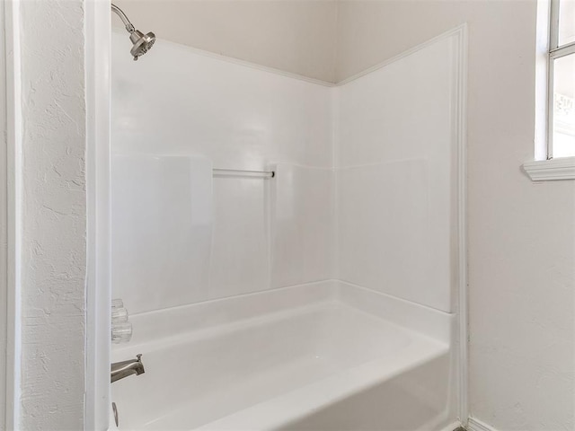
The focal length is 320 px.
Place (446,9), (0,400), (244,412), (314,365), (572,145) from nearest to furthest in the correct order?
(0,400), (244,412), (572,145), (446,9), (314,365)

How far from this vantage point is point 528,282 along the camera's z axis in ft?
3.85

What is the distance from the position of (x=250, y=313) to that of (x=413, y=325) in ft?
2.63

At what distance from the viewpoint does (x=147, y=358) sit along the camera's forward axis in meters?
1.34

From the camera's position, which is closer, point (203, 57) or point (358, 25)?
point (203, 57)

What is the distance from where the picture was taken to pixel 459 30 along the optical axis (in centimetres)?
135

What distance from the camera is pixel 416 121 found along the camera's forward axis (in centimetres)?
151

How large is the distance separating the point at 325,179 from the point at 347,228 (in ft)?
1.05

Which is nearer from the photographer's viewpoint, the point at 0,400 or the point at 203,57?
the point at 0,400

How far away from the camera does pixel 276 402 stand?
95cm

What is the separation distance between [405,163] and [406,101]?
300 millimetres

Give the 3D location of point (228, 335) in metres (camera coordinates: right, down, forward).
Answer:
(-0.28, 0.57, 1.55)

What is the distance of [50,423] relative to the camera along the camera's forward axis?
0.41m

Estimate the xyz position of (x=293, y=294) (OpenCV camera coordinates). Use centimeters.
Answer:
(3, 45, 182)

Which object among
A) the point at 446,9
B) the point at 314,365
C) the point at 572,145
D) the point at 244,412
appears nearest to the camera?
the point at 244,412

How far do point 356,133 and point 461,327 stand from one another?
110cm

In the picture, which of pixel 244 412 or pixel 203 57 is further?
pixel 203 57

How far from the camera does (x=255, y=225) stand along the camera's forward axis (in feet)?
5.61

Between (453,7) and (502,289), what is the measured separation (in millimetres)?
1194

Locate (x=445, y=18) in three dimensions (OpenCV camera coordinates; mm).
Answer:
(692, -866, 1421)

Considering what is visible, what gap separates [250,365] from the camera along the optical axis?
62.2 inches

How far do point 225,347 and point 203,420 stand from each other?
30 cm

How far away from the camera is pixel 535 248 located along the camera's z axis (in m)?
1.16
